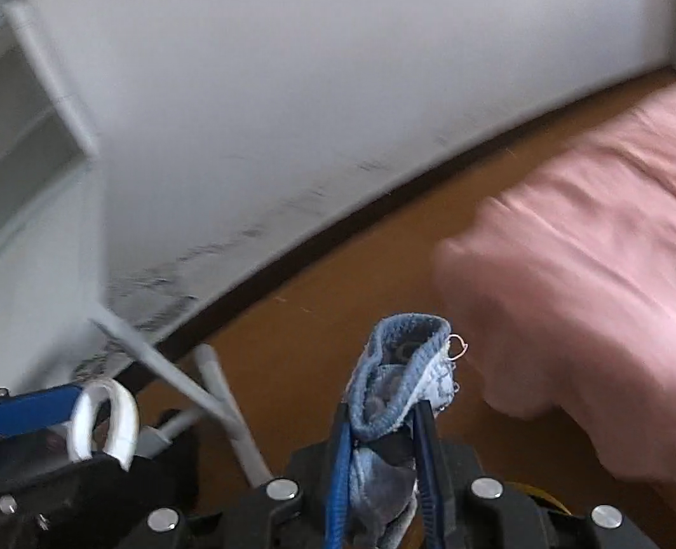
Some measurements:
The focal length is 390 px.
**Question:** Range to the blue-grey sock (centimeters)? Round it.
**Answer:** Approximately 12 cm.

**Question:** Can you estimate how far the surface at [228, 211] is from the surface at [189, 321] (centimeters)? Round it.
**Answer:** Approximately 33 cm.

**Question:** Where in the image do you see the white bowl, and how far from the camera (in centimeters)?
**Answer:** Not in this picture.

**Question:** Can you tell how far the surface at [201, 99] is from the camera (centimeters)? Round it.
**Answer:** Approximately 75 cm.

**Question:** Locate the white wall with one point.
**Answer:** [318, 65]

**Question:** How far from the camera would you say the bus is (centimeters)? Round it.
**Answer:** No bus in this image.

